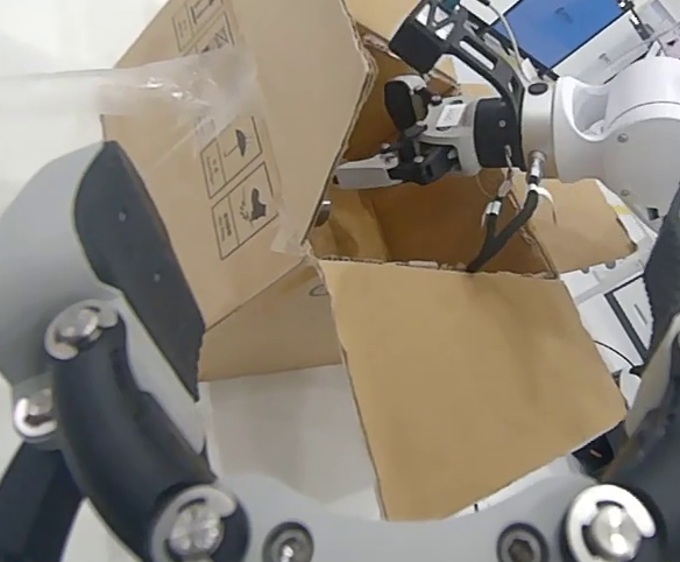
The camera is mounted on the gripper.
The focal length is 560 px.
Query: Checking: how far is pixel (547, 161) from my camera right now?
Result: Along the camera's viewing axis, pixel (547, 161) is 37.9cm out.
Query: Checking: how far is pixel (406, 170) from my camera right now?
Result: Along the camera's viewing axis, pixel (406, 170) is 42.2cm out.
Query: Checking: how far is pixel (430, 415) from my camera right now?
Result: Along the camera's viewing axis, pixel (430, 415) is 27.4cm out.
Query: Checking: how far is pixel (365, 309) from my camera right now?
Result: Along the camera's viewing axis, pixel (365, 309) is 27.2cm out.
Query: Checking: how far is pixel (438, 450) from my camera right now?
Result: Along the camera's viewing axis, pixel (438, 450) is 26.8cm out.
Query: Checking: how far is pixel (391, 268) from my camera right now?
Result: Along the camera's viewing axis, pixel (391, 268) is 30.4cm out.
